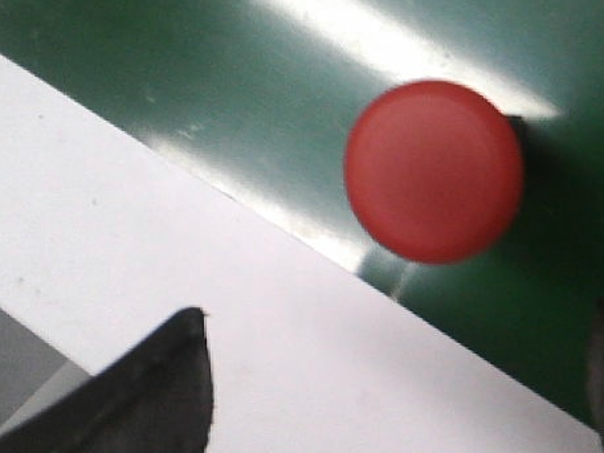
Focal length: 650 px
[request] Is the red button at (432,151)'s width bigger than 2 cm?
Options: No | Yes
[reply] Yes
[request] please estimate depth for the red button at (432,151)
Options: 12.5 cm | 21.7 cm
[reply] 12.5 cm
